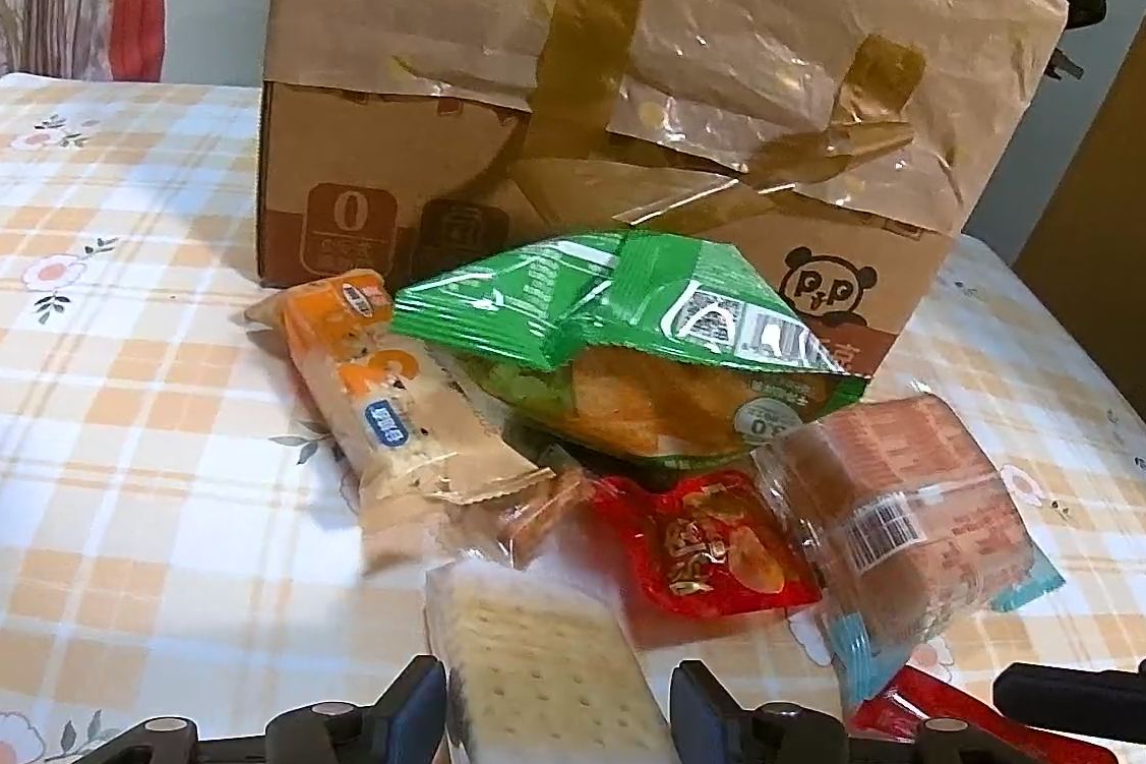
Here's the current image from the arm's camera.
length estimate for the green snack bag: 13.0 centimetres
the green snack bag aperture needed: 6.9 centimetres
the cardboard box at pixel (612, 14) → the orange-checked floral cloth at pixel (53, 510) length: 24.4 centimetres
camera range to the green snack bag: 19.6 centimetres
